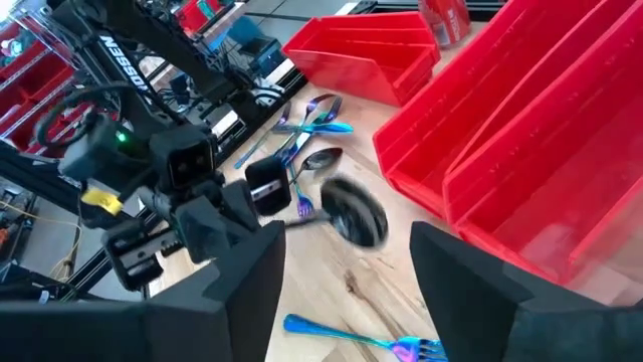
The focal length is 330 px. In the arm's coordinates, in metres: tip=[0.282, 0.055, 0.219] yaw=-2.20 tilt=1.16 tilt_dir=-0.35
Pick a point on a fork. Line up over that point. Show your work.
Fork: at (405, 346)
Going straight down, the gripper lands: below the image
Error right in the image ≈ -0.070 m
Error up in the image ≈ 0.026 m
Image right, in the arm's axes = (cos(yaw), sin(yaw)) = (cos(-2.20), sin(-2.20)) = (-0.589, -0.808)
Image up, in the arm's axes = (-sin(yaw), cos(yaw)) = (0.808, -0.589)
Move = error right × image right + error up × image up = -0.070 × (-0.589, -0.808) + 0.026 × (0.808, -0.589) = (0.062, 0.041) m
Goal = tip + move = (0.282, 0.055) + (0.062, 0.041) = (0.344, 0.096) m
Distance to move = √(0.062² + 0.041²) = 0.074 m
Lined up before the move (within 0.02 m)? 0.074 ≥ 0.02, so no
